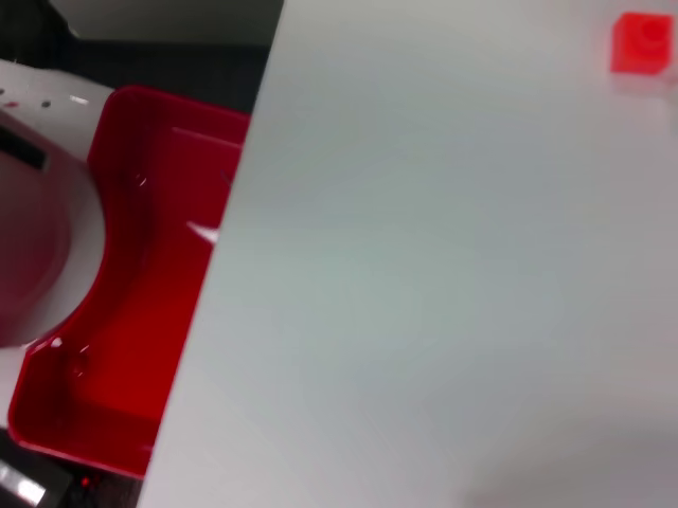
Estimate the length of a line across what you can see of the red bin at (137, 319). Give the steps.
Real size ≈ 36.7 cm
Edge pixels: (70, 461), (180, 98)
Size in pixels = √((180 - 70)² + (461 - 98)²) = 379 px
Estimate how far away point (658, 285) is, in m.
0.198
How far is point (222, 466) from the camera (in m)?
0.196
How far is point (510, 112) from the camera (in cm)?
20.5
